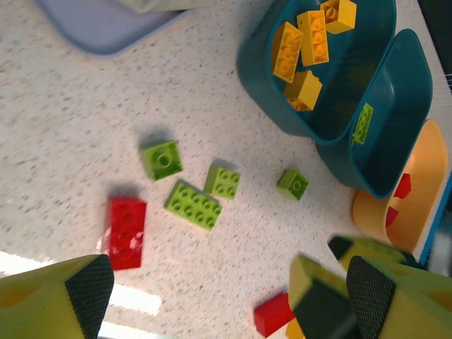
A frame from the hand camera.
Query: From the camera's view, the space between the square green brick seen at column 160, row 159 and the yellow brick seen at column 286, row 45 lies on which side of the yellow brick seen at column 286, row 45, right or left?
Result: left
Query: Sliding the yellow brick seen at column 286, row 45 away from the square green brick seen at column 160, row 159? Push it right or left, as the camera sees it?
Result: right
Query: A scanner reads this picture one horizontal line at a time, beginning with the bottom line. Which of the square green brick seen at column 160, row 159 or the yellow brick seen at column 286, row 45 does it reach first?
Result: the square green brick
